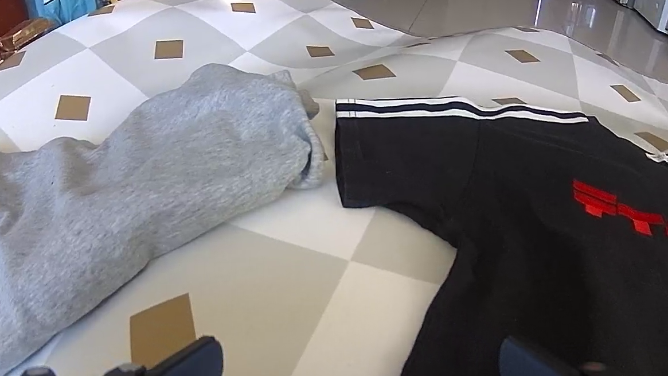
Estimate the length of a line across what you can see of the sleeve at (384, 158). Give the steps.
Physical size ≈ 11.2 cm
Edges: (335, 149), (471, 174)
Size in the image = sqrt((471 - 335)^2 + (174 - 149)^2) = 138 px
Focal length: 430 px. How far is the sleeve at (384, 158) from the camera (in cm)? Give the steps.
Depth = focal length * physical size / size in the image = 430 * 11.2 / 138 = 34.9 cm
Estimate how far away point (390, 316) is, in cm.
24.5
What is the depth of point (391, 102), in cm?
39.9
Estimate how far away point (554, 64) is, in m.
0.566
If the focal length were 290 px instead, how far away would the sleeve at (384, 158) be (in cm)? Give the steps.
Depth = focal length * physical size / size in the image = 290 * 11.2 / 138 = 23.5 cm
